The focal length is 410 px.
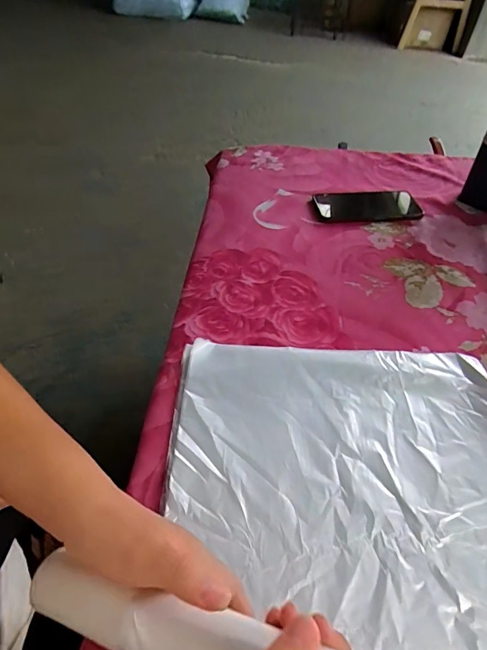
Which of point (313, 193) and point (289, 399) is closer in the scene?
point (289, 399)

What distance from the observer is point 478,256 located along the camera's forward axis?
56.2 cm

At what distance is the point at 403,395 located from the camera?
1.351 ft

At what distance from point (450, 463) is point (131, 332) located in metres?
1.05

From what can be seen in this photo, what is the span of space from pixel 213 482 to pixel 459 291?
1.250 ft

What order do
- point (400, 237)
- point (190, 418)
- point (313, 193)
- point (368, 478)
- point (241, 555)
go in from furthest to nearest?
1. point (313, 193)
2. point (400, 237)
3. point (190, 418)
4. point (368, 478)
5. point (241, 555)

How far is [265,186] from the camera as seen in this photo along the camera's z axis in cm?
68.1

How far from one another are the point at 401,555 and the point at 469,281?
0.36 m

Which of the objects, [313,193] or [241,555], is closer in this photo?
[241,555]

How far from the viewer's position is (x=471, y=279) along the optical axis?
0.53 m

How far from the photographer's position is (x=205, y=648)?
0.21 metres

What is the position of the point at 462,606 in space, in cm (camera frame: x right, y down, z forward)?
(15.5, 19.9, 29.2)

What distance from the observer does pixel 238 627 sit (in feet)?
0.70

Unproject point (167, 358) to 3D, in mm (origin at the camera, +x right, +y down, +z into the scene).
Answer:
(-84, 37, 457)

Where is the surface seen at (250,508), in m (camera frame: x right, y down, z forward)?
(0.006, 0.150, 0.338)

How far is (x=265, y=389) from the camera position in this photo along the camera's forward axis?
0.41 meters

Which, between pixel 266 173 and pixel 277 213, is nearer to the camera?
pixel 277 213

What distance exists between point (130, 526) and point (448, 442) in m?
0.29

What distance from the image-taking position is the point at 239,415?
397 millimetres

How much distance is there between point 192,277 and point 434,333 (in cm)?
30.7

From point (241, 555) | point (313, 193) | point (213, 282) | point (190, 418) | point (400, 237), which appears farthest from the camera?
point (313, 193)

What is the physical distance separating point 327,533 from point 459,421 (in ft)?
0.57

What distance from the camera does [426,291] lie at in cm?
51.4
